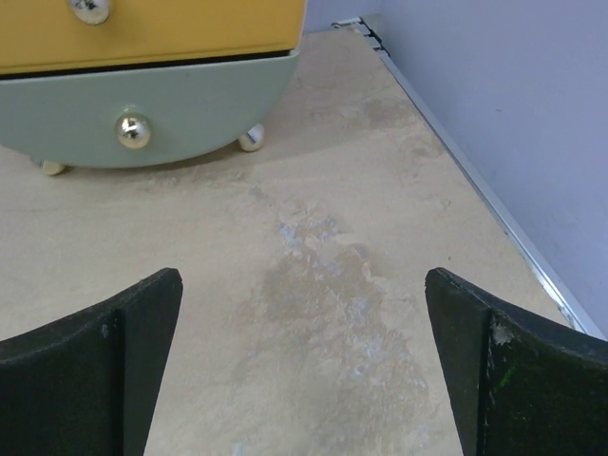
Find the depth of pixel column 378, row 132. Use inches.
14.2 inches
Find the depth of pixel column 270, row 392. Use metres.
0.225 metres
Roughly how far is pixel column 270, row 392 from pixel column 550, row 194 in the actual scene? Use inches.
10.2 inches
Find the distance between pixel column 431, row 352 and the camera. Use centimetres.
24.3 centimetres
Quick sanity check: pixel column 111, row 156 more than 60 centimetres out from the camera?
No
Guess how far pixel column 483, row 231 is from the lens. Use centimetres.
30.0 centimetres
